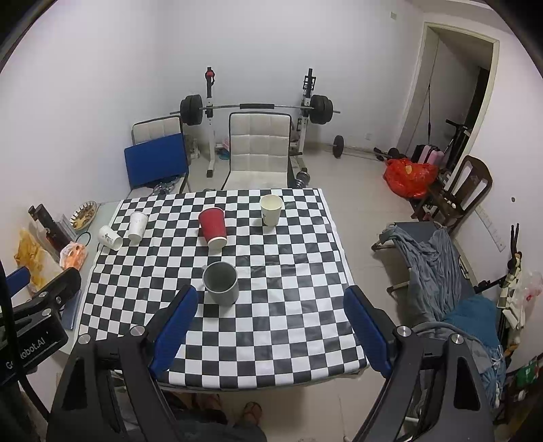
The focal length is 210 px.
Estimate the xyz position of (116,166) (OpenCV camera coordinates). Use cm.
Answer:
(-98.0, -41.3, 102.9)

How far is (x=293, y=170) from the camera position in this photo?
2110 millimetres

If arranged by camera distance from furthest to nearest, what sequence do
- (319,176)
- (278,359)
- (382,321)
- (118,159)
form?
1. (319,176)
2. (118,159)
3. (278,359)
4. (382,321)

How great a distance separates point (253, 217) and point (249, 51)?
6.278ft

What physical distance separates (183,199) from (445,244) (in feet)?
6.00

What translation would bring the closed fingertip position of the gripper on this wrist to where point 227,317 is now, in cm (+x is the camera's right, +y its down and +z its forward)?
(-10.9, 18.3, 36.6)

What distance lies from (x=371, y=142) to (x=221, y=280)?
286.4cm

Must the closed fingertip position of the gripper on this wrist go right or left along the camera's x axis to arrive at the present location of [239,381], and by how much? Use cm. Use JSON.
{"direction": "left", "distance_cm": 7.1}

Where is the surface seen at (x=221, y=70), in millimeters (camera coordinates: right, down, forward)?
(-495, -1631, 1625)

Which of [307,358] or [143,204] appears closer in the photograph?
[307,358]

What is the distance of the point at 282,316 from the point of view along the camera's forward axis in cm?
50.5

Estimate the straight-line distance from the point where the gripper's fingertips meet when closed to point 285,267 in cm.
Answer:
47.7

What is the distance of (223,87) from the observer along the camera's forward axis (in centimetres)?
178.7

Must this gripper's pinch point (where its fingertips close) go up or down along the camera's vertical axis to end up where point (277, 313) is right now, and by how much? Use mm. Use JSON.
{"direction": "down", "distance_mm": 175}

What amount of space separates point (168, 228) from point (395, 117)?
9.761ft

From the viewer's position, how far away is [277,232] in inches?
26.88

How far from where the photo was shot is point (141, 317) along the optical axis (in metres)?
0.46

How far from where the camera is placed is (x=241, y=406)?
32.18 inches

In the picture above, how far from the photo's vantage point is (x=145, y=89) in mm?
1184

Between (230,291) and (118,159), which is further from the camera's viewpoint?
(118,159)

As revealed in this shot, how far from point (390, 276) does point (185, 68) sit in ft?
8.79

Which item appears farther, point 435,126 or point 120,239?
point 435,126

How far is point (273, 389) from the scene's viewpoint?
0.41 metres

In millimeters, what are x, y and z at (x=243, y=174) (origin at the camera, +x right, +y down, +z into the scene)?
(-180, -379, 1369)

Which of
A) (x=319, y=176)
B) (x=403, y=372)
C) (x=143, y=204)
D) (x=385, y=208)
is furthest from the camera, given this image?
(x=319, y=176)

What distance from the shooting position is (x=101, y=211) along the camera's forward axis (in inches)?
28.00

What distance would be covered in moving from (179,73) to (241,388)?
2.45 m
